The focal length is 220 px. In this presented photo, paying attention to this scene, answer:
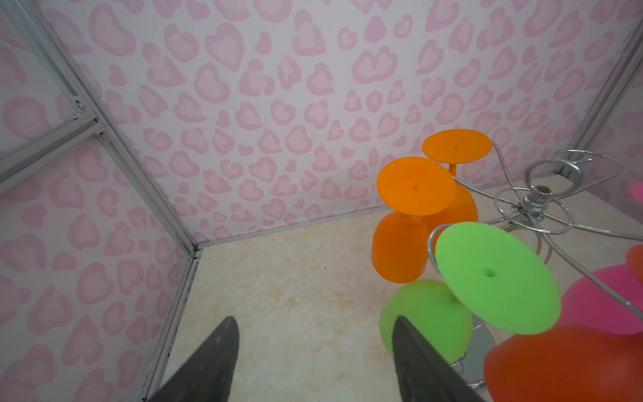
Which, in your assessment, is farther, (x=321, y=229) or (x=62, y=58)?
(x=321, y=229)

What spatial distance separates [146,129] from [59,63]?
0.155 metres

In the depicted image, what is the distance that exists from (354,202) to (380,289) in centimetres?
27.1

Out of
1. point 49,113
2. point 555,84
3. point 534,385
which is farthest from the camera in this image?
point 555,84

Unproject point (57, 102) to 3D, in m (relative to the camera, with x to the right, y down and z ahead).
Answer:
(-0.474, -0.172, 0.416)

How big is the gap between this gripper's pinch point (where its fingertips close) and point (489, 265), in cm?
14.2

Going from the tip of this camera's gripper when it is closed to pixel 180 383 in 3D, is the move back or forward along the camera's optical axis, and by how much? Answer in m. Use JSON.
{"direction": "back", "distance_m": 0.032}

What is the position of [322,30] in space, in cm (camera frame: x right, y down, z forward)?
(1.9, -32.0, 45.0)

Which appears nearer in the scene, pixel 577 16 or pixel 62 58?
pixel 62 58

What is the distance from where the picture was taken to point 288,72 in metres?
0.485

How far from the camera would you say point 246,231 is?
725 mm

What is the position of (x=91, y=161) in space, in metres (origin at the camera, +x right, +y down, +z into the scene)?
(-0.456, -0.077, 0.463)

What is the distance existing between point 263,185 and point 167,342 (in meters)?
0.412

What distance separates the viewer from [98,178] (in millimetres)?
474

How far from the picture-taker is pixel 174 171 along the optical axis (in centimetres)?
58.1

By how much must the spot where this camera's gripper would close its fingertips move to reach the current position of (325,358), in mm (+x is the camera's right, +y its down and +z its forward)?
(25, 229, 333)

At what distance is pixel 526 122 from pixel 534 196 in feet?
1.952

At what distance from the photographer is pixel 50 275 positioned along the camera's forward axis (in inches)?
14.38

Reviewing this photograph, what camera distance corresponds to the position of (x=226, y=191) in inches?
24.93

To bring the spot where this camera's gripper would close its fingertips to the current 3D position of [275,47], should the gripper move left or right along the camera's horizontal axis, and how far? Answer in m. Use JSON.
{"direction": "left", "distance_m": 0.075}

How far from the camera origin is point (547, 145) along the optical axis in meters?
0.657

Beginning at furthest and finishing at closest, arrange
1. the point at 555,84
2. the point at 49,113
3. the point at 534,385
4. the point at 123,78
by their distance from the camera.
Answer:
1. the point at 555,84
2. the point at 123,78
3. the point at 49,113
4. the point at 534,385

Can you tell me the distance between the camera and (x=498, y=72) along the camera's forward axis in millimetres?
528

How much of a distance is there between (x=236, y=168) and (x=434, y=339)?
0.541m

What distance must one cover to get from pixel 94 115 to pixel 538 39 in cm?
95.3

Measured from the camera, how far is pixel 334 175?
642 millimetres

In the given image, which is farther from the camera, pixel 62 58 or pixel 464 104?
pixel 464 104
